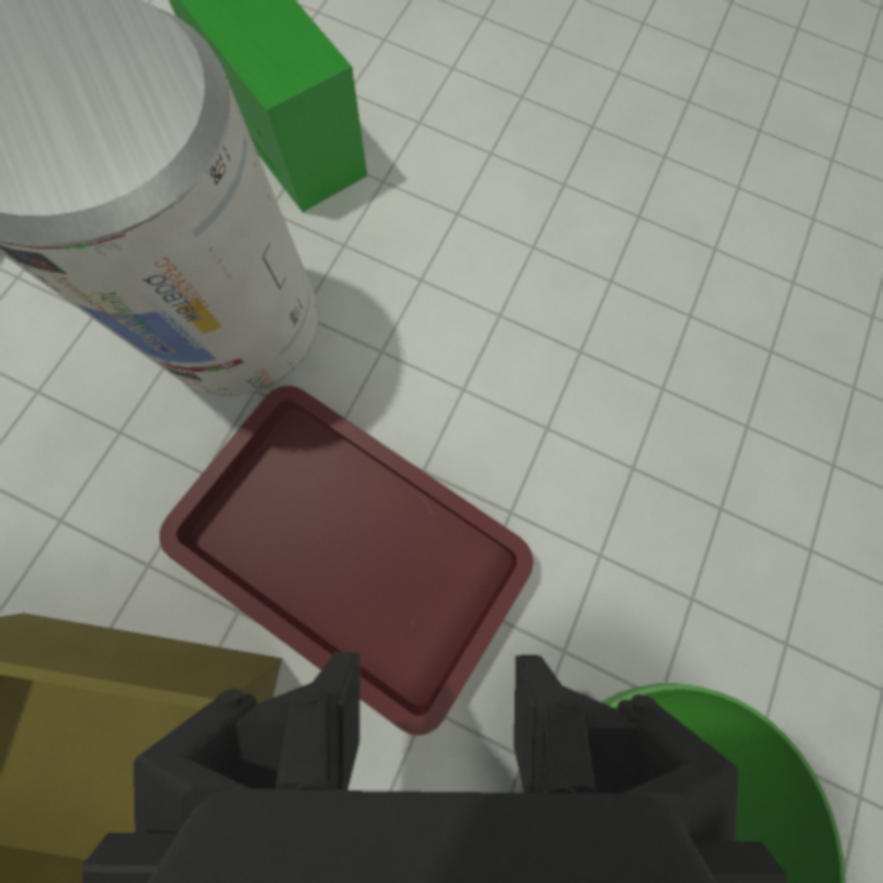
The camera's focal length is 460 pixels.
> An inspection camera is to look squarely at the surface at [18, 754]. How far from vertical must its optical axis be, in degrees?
0
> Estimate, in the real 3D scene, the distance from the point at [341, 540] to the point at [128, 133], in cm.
14.3
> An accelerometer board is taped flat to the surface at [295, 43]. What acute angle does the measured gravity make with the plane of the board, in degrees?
90
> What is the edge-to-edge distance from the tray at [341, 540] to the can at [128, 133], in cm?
0.8
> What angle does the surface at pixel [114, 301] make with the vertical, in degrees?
0
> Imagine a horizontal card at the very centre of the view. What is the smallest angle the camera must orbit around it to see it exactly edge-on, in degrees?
76
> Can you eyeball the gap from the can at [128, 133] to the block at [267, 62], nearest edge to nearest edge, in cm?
2.8
